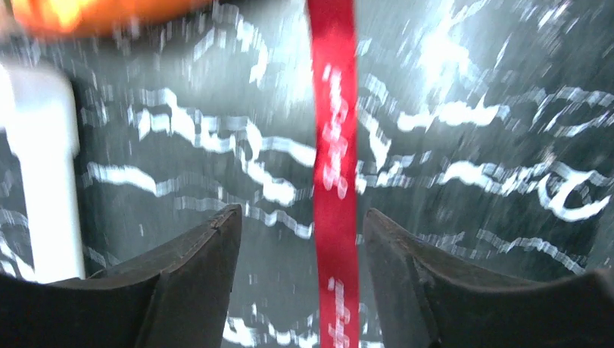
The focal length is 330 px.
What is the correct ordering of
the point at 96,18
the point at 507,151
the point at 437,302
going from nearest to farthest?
the point at 437,302 → the point at 96,18 → the point at 507,151

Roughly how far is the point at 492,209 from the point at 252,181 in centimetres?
14.3

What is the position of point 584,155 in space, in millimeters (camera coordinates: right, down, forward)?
(152, -10, 177)

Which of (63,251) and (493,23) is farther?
(63,251)

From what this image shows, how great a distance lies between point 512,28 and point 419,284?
0.520 ft

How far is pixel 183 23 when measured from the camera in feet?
0.621

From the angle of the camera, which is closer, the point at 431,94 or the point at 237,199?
the point at 431,94

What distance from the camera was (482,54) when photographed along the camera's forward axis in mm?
173

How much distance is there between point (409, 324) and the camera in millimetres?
86

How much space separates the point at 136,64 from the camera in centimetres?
19.8

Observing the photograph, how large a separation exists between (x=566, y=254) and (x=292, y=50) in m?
0.197

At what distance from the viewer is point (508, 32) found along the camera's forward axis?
170mm

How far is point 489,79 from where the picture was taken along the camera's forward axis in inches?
6.89

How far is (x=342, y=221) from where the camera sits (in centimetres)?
20.1

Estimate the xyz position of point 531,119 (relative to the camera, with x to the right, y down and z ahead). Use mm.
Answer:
(122, -30, 176)

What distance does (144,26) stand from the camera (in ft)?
0.630

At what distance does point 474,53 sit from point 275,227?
15.0 cm

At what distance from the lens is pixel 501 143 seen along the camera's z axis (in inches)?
7.12

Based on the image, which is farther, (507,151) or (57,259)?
(57,259)

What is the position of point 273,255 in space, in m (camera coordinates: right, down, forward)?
(-0.021, 0.053, 0.211)

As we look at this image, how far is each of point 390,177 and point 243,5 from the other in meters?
0.129

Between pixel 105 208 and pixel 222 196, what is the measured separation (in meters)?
0.085

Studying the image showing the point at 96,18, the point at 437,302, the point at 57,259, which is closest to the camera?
the point at 437,302
